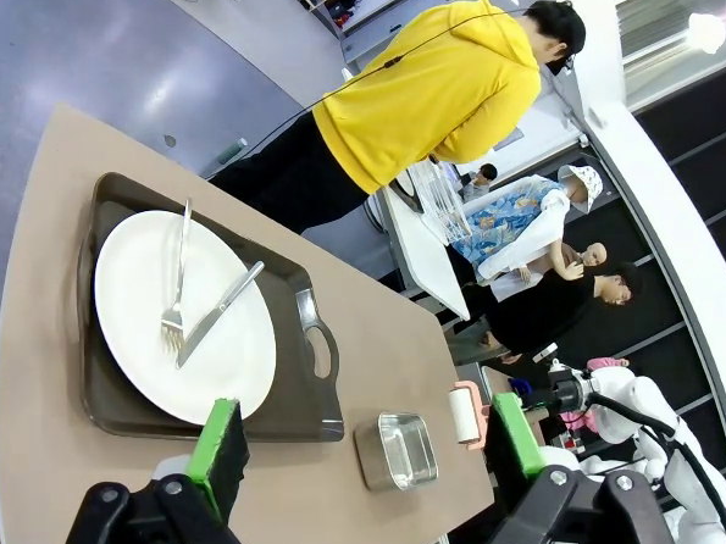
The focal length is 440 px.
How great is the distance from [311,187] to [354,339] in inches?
23.27

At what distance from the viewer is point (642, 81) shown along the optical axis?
3604 mm

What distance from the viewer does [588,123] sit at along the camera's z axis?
3.895 metres

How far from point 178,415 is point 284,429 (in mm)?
182

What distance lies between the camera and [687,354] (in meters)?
3.206

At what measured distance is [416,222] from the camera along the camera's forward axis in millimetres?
1809

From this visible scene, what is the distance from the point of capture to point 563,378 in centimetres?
83.4

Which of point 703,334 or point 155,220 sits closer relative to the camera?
point 155,220

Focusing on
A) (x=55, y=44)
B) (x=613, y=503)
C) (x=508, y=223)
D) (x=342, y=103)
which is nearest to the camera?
(x=613, y=503)

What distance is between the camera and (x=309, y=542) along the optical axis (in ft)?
1.536

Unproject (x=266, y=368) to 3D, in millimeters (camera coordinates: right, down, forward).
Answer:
(-118, 119, 527)

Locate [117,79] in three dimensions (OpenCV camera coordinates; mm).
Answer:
(-1163, -924, 1751)

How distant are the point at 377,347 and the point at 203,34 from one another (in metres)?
2.801

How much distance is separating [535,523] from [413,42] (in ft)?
4.172

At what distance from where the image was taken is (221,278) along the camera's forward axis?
0.534m

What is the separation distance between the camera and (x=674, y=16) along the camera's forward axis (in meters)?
3.044

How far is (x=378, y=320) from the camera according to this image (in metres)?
0.953

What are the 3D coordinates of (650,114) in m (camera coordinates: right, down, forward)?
(2.945, -1.640, 3.673)

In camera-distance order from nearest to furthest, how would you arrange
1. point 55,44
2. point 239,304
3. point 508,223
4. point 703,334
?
point 239,304 → point 55,44 → point 508,223 → point 703,334

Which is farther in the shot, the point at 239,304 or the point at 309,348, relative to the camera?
the point at 309,348

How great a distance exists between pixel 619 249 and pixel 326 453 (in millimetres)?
4196

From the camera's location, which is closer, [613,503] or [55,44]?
[613,503]

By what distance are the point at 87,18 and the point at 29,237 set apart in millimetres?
2129
